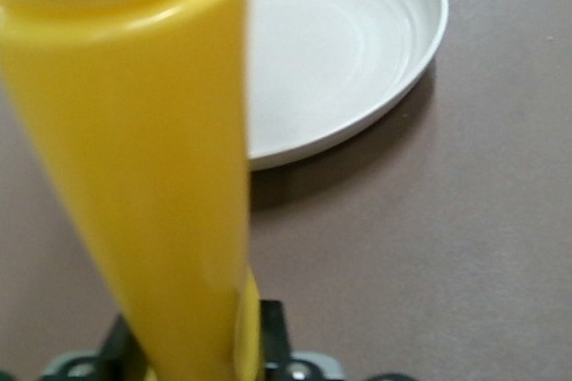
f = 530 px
Find the left/right offset of the bottle located at 103,2 relative to the tips of the gripper. Use centimeters.
Left 0.6 centimeters.
Tell me whether the hand should shift up or down, as the wrist camera sees it, to point at the bottle located at 103,2.
Up.
